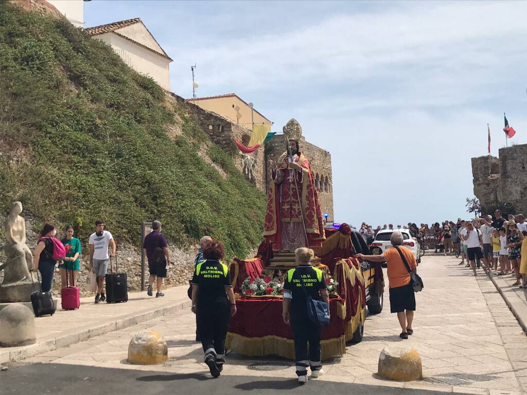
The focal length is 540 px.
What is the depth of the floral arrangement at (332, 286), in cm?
714.5
